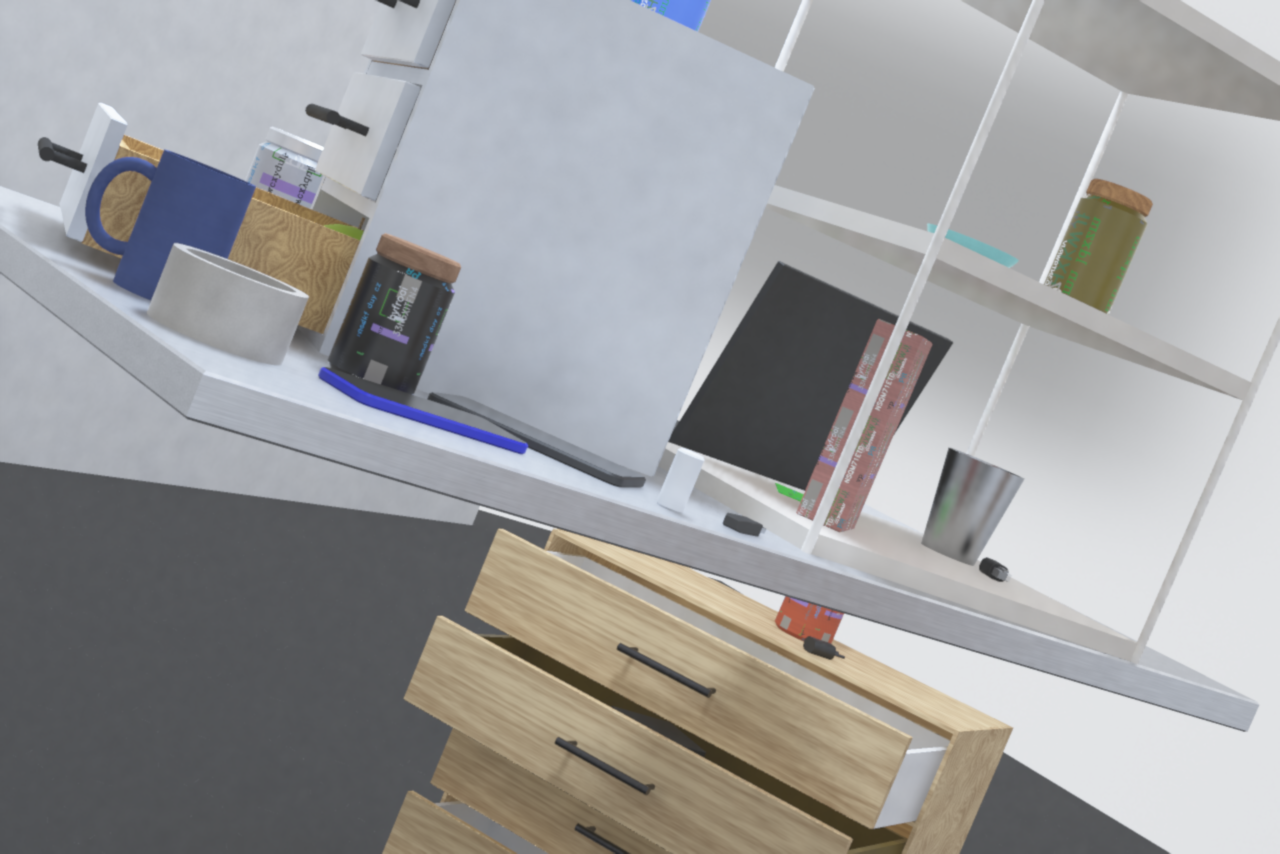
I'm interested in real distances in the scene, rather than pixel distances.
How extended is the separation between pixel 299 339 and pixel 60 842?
1529mm

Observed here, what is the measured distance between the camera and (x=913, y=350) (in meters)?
1.559

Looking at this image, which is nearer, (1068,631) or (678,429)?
(1068,631)

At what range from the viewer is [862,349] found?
192.4 cm

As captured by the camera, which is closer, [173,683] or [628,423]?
[628,423]

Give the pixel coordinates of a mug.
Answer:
[170,215]

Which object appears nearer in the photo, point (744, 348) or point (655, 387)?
point (655, 387)

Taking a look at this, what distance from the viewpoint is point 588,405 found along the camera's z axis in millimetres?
1551

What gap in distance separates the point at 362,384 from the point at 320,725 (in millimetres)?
2636

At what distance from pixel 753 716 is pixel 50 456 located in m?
3.081

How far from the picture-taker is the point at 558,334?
1.533 metres

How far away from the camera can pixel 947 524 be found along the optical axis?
5.798 feet

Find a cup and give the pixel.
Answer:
[968, 506]

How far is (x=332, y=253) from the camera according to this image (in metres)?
1.489

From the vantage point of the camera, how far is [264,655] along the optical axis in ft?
13.700

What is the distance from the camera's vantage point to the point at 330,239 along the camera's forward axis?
1.487 metres

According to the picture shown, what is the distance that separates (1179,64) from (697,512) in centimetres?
59.0

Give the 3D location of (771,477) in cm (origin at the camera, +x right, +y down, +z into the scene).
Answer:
(12.8, 4.9, 194.2)

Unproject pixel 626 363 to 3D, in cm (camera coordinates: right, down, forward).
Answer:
(-1.1, -4.9, 155.3)
